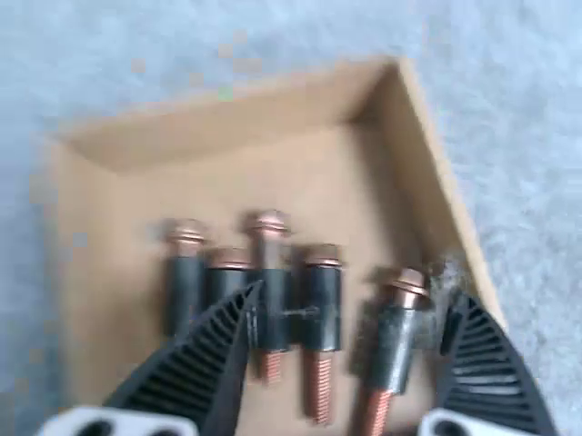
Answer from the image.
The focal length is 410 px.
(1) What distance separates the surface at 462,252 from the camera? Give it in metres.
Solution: It's about 0.158 m away.
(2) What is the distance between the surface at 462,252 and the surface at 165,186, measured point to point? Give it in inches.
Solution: Best guess: 5.5 in.
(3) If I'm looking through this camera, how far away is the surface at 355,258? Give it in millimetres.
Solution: About 197 mm.
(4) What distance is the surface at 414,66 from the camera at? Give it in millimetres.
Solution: Roughly 225 mm from the viewpoint.
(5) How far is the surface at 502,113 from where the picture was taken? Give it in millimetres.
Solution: Estimated at 216 mm.
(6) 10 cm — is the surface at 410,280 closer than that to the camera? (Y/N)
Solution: N.
